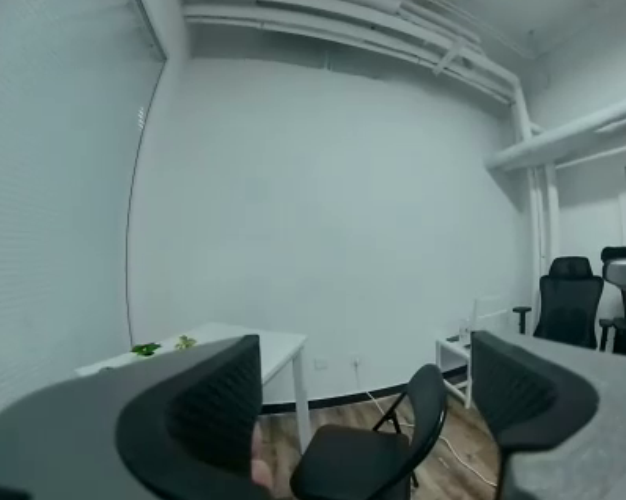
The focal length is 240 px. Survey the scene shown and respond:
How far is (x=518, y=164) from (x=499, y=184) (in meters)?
0.32

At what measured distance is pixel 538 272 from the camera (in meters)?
1.53

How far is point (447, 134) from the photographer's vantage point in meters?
1.77

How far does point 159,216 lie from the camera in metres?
1.52

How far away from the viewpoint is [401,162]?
171.3cm

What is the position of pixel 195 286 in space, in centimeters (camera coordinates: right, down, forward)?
(-77.7, 25.0, 155.9)

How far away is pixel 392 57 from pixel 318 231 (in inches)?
71.05

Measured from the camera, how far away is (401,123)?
1.71 m

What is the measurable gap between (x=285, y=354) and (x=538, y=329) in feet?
6.09

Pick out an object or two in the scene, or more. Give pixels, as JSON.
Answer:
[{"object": "chair", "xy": [354, 463]}]

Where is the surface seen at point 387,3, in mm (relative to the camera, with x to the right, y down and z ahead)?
(401, -1646, 1035)

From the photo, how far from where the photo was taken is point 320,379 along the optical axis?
1654mm

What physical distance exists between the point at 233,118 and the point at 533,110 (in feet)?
9.03

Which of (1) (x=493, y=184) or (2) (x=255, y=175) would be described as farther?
(1) (x=493, y=184)

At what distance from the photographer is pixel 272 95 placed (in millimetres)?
1598

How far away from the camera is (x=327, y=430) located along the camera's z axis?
0.94 metres

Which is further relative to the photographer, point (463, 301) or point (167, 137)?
point (463, 301)
